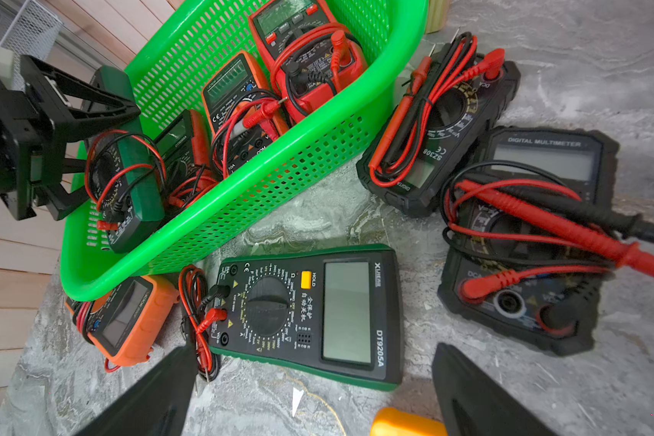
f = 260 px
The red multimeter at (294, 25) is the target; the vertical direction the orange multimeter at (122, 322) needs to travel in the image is up.
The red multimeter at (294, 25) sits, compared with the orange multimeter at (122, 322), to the right in the photo.
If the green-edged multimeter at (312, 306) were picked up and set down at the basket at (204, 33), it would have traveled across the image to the left.
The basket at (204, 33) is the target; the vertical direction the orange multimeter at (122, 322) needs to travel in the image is up.
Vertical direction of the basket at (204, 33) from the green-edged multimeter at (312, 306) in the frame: up
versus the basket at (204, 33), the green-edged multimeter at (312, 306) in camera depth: closer
